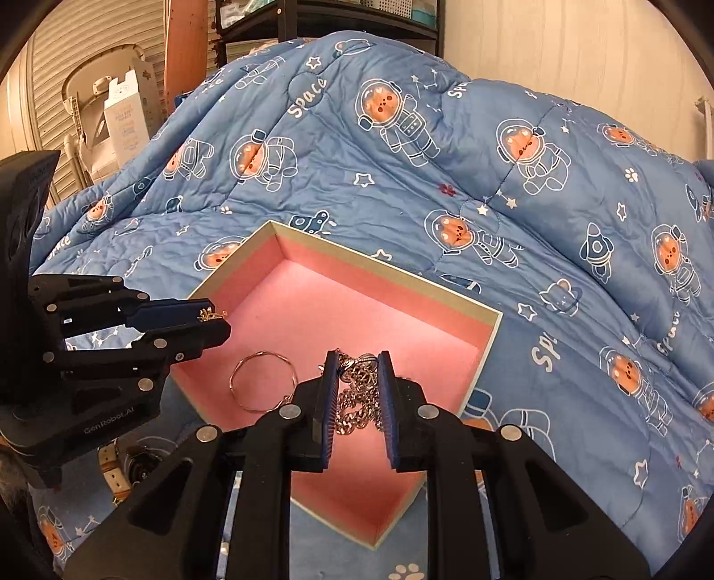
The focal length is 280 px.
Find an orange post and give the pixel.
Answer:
(185,45)

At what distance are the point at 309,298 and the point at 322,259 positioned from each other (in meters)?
0.035

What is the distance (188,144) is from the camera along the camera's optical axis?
321 millimetres

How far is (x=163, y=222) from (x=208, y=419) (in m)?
0.360

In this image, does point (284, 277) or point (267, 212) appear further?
point (267, 212)

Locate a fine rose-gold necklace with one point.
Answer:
[232,381]

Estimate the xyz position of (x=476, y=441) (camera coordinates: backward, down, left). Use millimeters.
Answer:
(-69, 47, -37)

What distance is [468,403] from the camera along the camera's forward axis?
0.167 metres

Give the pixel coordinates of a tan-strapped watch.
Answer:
[118,472]

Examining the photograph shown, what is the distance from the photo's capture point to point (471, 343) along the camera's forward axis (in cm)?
18.8

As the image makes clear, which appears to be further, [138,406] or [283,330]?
[283,330]

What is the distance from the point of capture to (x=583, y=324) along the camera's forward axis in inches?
8.67

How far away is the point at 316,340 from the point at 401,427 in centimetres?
13.9

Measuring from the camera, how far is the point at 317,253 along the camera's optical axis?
0.727 feet

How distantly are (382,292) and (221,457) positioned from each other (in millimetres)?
166

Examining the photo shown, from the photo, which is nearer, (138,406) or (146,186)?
(138,406)

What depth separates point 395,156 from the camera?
0.331 metres

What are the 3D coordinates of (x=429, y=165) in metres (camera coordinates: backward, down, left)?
(-0.324, -0.159, -0.096)

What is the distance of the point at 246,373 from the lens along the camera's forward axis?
0.635 feet

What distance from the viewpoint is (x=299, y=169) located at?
13.58 inches

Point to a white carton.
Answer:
(125, 120)
